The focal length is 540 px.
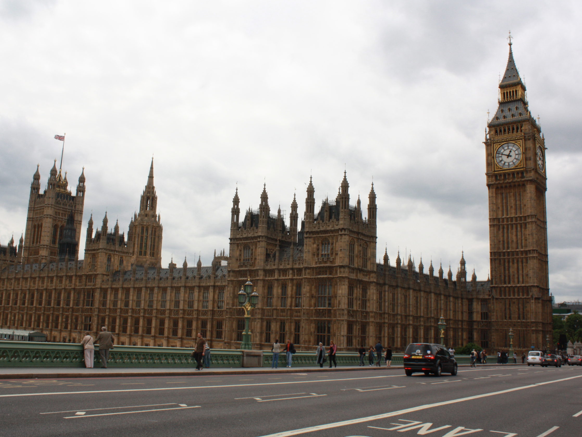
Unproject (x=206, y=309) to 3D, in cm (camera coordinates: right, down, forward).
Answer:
(-1121, 1203, 7104)

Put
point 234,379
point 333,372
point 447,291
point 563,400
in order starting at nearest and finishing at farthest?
1. point 563,400
2. point 234,379
3. point 333,372
4. point 447,291

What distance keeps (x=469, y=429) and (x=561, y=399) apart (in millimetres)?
9720

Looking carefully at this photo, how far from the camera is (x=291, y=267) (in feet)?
191

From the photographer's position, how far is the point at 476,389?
872 inches

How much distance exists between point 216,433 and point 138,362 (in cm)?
1685

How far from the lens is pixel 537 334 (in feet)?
251

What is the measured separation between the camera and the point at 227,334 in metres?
61.7

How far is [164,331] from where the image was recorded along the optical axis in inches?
2999

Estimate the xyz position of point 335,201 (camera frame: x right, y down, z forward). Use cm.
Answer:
(472, -179, 5788)

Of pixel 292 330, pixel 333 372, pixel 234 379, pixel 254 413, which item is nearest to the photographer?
pixel 254 413

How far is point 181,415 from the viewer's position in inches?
461

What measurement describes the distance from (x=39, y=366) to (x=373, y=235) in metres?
41.7

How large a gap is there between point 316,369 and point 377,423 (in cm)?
2010

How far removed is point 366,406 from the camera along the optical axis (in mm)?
15041

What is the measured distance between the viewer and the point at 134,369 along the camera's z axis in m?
24.4

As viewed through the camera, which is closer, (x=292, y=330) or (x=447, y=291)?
(x=292, y=330)

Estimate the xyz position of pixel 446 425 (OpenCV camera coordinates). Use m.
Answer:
(3.57, 4.74, 12.38)

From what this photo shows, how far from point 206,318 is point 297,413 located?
5952 centimetres

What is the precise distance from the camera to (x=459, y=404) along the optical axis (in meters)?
16.3

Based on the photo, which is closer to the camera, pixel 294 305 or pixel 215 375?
pixel 215 375

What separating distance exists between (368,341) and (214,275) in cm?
2339

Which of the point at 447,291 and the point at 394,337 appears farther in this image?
the point at 447,291
